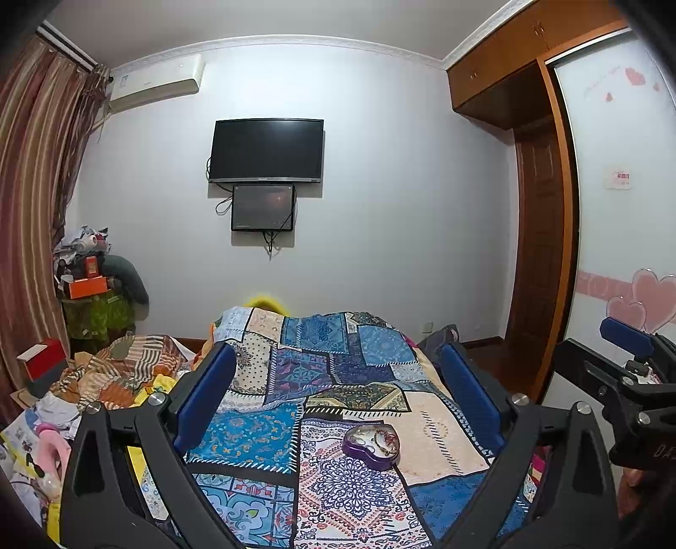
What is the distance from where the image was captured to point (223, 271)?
1.62m

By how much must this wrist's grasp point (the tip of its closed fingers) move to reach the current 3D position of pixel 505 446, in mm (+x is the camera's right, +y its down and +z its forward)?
(46, 13, -83)

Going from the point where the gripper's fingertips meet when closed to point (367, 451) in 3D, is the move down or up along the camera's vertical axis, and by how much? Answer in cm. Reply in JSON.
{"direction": "down", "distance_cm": 26.2}

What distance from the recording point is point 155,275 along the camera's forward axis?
151.7 cm

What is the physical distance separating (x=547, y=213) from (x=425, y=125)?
3.948 ft

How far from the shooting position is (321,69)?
1504 mm

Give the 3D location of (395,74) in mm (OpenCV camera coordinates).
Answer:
(455, -1581, 1597)

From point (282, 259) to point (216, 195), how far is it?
0.63m

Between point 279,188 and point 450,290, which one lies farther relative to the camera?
point 450,290

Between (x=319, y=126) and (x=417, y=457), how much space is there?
1.74m

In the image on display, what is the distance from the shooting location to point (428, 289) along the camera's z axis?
189.9cm

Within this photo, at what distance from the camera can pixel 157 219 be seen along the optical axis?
4.825ft

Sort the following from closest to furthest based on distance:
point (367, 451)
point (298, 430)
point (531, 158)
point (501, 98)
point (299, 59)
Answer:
point (367, 451) < point (298, 430) < point (501, 98) < point (299, 59) < point (531, 158)

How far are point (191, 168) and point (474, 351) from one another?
2.68m

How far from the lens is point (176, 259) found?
5.044 ft

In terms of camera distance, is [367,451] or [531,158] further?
[531,158]

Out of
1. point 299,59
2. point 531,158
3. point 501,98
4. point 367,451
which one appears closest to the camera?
point 367,451

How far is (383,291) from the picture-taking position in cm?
183.4

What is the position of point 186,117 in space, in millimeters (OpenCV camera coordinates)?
(-1103, -1119, 1391)

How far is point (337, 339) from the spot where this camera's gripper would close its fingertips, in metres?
0.89

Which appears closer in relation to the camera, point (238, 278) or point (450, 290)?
point (238, 278)

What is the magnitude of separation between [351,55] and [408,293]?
1.95 metres

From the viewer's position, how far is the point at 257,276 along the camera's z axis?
1.66m

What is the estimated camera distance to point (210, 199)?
5.020ft

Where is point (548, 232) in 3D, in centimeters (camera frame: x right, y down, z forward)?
(164.3, -30.9, 153.1)

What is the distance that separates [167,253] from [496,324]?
2.81 m

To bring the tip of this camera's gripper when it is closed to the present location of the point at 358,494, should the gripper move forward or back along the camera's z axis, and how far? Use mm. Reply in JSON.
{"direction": "forward", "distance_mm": 151}
